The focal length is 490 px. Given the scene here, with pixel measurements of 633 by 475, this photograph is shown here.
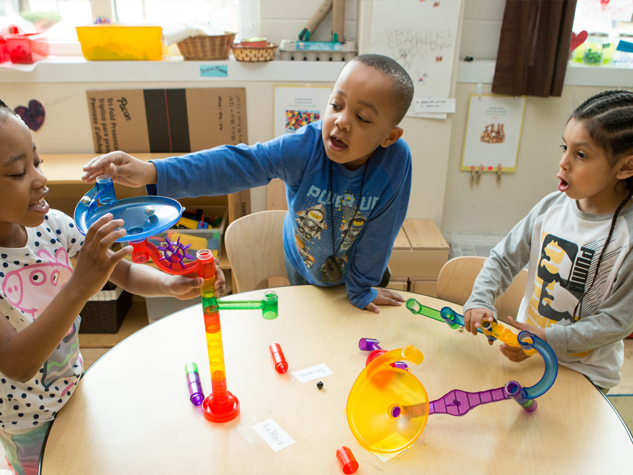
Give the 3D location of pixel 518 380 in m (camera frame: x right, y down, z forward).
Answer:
(0.46, 0.32, 1.11)

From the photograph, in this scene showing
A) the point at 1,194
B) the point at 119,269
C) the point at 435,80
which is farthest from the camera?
the point at 435,80

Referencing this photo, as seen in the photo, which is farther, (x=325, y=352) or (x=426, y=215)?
(x=426, y=215)

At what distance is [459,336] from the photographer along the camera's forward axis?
1.27 meters

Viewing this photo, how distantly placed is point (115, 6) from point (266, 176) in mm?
1838

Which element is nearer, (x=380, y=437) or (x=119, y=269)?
(x=380, y=437)

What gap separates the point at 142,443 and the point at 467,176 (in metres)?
2.27

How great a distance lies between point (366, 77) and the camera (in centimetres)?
114

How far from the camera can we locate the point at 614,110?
1150mm

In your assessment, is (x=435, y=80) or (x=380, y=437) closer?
(x=380, y=437)

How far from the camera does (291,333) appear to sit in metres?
1.25

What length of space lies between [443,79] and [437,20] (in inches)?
10.7

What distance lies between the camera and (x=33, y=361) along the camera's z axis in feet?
2.74

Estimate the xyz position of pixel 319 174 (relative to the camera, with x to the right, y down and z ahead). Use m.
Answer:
(0.01, -0.17, 1.31)

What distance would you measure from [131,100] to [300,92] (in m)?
0.83

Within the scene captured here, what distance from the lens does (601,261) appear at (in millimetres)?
1203

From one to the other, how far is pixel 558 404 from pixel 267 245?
1119 millimetres

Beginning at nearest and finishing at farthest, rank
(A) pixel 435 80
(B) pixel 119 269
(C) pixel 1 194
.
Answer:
(C) pixel 1 194, (B) pixel 119 269, (A) pixel 435 80

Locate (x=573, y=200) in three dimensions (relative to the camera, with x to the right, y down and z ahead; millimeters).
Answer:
(692, -100, 1331)

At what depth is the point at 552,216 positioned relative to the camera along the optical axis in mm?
1349

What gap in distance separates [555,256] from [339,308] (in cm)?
59

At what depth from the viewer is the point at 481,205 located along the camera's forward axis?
2.80 m

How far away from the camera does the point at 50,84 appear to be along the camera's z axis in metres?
2.35
